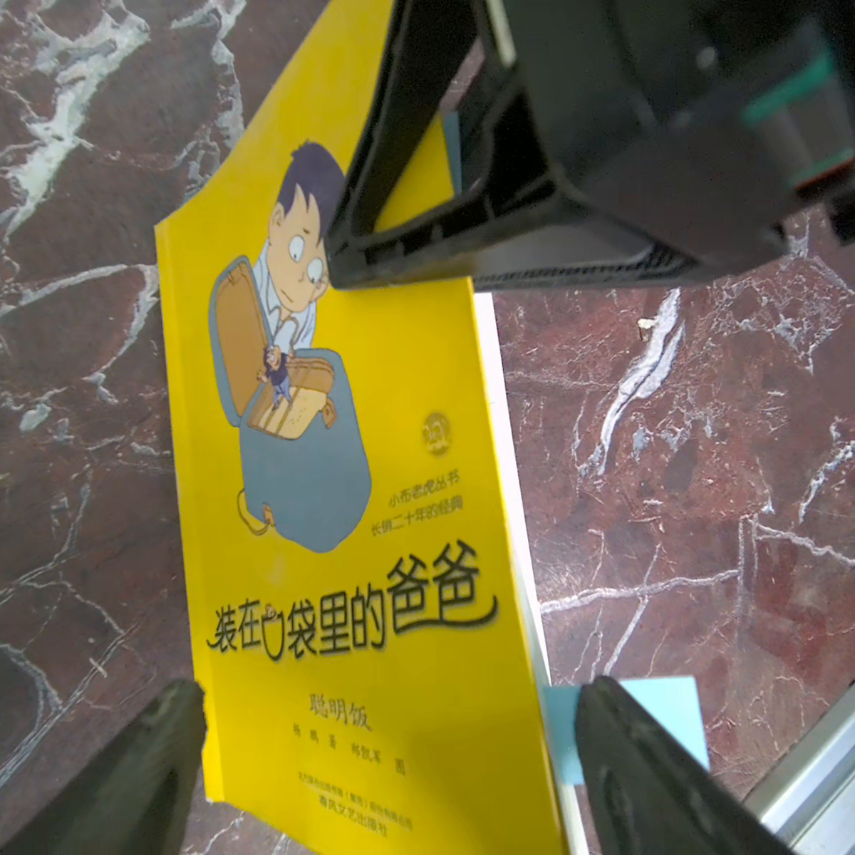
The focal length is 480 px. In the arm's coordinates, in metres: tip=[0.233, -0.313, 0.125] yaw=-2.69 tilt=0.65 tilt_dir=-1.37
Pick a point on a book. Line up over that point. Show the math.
Book: pixel (335, 459)
Going straight down, the gripper lands at: (377, 672)
Offset right in the picture: about -0.010 m
Offset up in the picture: about 0.047 m
Picture right, in the arm's axes = (cos(yaw), sin(yaw)) = (cos(-2.69), sin(-2.69)) = (-0.900, -0.436)
Picture up, in the arm's axes = (-sin(yaw), cos(yaw)) = (0.436, -0.900)
Move = offset right * picture right + offset up * picture up = -0.010 * (-0.900, -0.436) + 0.047 * (0.436, -0.900) = (0.029, -0.038) m
New position = tip + move = (0.233, -0.313) + (0.029, -0.038) = (0.262, -0.351) m
Distance to move = sqrt(0.029^2 + (-0.038)^2) = 0.048 m
Lined up to begin with (within 0.02 m)? 0.048 >= 0.02, so no
